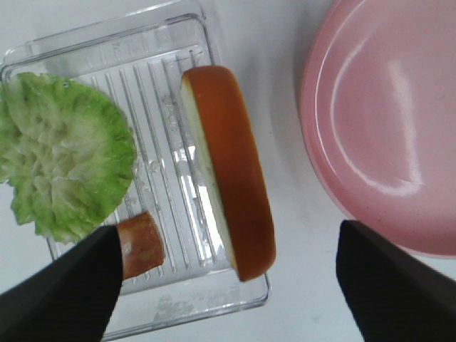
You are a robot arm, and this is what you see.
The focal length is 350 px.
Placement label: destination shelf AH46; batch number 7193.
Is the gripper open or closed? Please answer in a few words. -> The gripper is open.
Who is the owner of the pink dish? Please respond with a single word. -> Unknown
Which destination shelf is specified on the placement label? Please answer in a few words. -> Shelf AH46
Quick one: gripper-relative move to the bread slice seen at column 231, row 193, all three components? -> right 2 mm, up 14 mm, forward 13 mm
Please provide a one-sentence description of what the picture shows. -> The picture shows a clear ridged tray holding a green leafy item and brown bread-like pieces, beside a pink round dish on a pale surface, with dark gripper fingertips at the lower edge.
